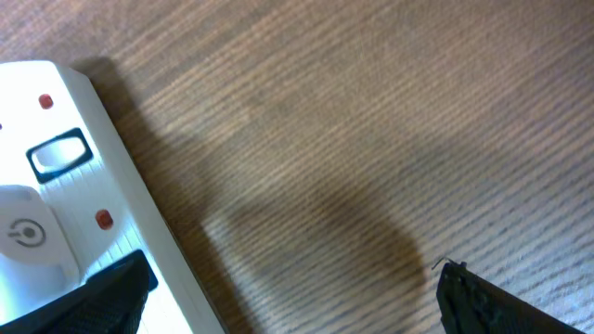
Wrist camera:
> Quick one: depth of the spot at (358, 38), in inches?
Approximately 4.6 inches
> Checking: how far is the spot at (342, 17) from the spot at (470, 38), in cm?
Approximately 4.8 centimetres
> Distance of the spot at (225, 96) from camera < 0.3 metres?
Yep
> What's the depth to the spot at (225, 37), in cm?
Approximately 12.7 centimetres
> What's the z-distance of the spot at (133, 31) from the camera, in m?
Approximately 0.136 metres
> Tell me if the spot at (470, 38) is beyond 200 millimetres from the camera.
Nope
